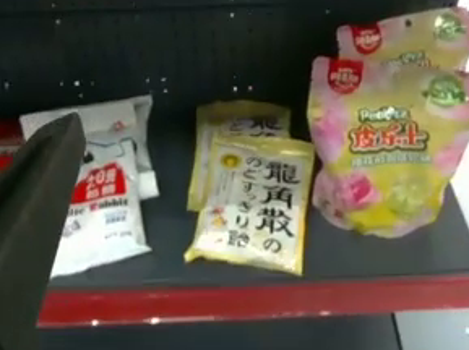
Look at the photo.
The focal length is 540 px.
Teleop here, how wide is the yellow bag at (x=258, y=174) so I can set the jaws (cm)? 11.7 cm
